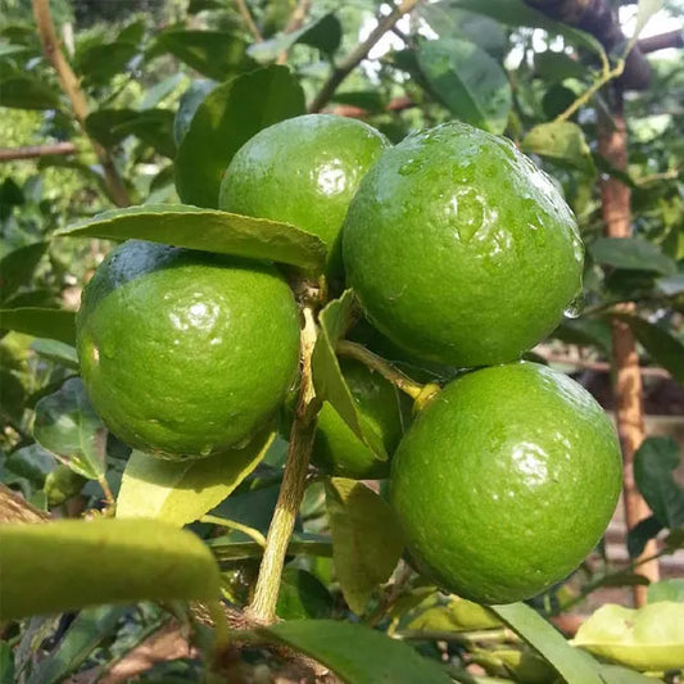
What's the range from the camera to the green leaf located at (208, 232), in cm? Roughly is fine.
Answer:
25
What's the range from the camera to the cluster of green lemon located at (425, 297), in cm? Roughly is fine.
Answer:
27
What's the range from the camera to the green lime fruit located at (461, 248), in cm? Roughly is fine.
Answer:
26
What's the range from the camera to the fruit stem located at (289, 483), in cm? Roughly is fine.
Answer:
28
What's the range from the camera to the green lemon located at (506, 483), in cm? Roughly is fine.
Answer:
26
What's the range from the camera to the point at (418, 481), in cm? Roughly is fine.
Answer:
27
